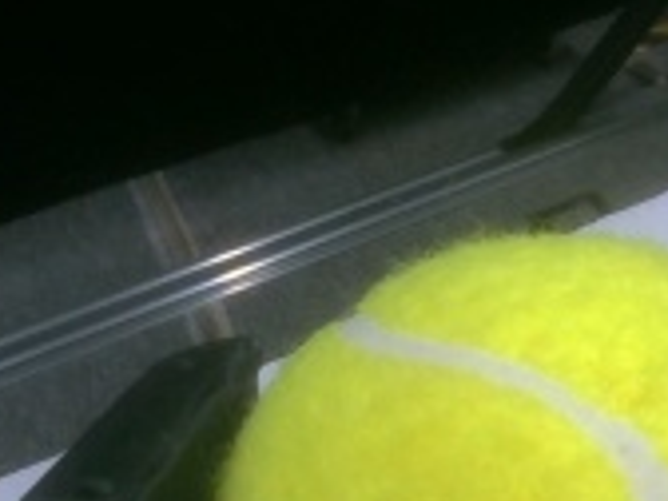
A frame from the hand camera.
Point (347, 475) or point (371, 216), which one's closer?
point (347, 475)
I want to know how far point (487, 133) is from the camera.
4.5 feet
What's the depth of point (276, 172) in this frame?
4.4 feet
